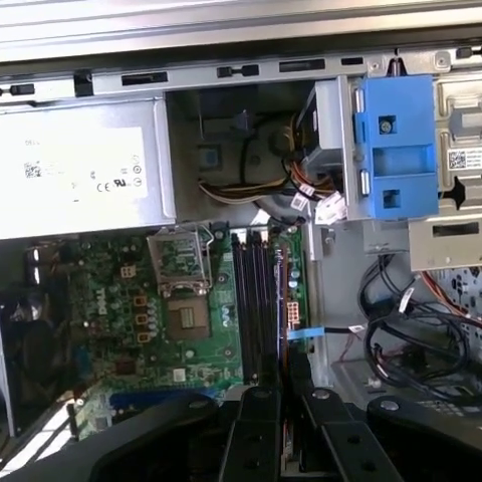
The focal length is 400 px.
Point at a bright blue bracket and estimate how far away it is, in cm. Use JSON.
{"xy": [395, 123], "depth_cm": 23.1}
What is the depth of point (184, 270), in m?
0.393
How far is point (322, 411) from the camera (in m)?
0.107
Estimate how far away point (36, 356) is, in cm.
29.5
